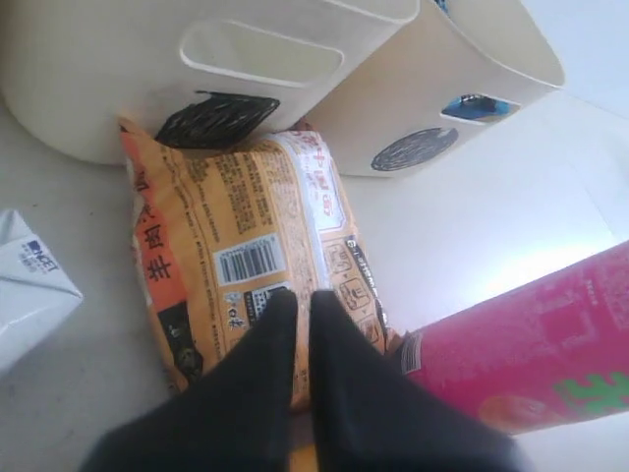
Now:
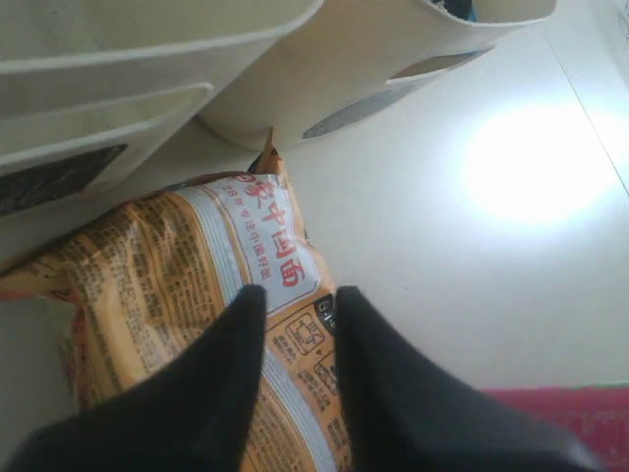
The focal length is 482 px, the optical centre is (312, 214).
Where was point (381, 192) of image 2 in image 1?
[426, 230]
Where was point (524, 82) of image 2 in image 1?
[548, 189]
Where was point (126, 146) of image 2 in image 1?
[279, 104]
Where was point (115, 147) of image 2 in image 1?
[274, 101]
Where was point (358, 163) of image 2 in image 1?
[408, 205]
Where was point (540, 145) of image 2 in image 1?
[564, 239]
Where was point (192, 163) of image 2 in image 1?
hidden
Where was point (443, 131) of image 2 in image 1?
[478, 204]
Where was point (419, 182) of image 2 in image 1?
[457, 233]
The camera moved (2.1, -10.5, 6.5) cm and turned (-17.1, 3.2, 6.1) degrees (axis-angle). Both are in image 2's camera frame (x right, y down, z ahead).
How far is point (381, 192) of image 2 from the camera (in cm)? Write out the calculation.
Match in image 1: (426, 230)
Lens distortion: small
With the camera's turn undone = (426, 230) rotated by (17.1, -3.2, -6.1) degrees = (395, 73)
Shift in y = 73 - 192 = -119 px
Pixels from centre = 73 - 214 = -141 px
Depth = (focal length * move down - pixels from centre * move ahead) / shift = (482 * (-10.5) - (-141) * 6.5) / (-119) = (-5061 - (-916.5)) / (-119) = -4144.5 / (-119) = 34.8 cm
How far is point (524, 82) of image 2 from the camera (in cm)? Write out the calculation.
Match in image 1: (548, 189)
Lens distortion: small
With the camera's turn undone = (548, 189) rotated by (17.1, -3.2, -6.1) degrees = (519, 15)
Shift in y = 15 - 82 = -67 px
Pixels from centre = 15 - 214 = -199 px
Depth = (focal length * move down - pixels from centre * move ahead) / shift = (482 * (-10.5) - (-199) * 6.5) / (-67) = (-5061 - (-1293.5)) / (-67) = -3767.5 / (-67) = 56.2 cm
